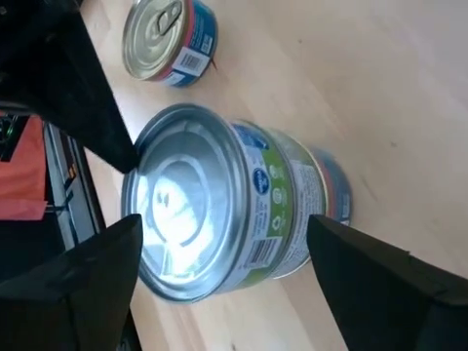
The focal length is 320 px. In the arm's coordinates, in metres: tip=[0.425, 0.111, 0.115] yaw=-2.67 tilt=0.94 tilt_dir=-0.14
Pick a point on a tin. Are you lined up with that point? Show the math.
Tin: pixel (171, 28)
Where the gripper would land if lowered vertically: (240, 228)
Error right in the image ≈ -0.112 m
Error up in the image ≈ 0.150 m
Image right, in the arm's axes = (cos(yaw), sin(yaw)) = (cos(-2.67), sin(-2.67)) = (-0.891, -0.454)
Image up, in the arm's axes = (-sin(yaw), cos(yaw)) = (0.454, -0.891)
Move = error right × image right + error up × image up = -0.112 × (-0.891, -0.454) + 0.150 × (0.454, -0.891) = (0.168, -0.083) m
New position = tip + move = (0.425, 0.111) + (0.168, -0.083) = (0.593, 0.028) m
Distance to move = √(0.168² + (-0.083)²) = 0.187 m
Lined up (within 0.02 m)? 0.187 ≥ 0.02, so no
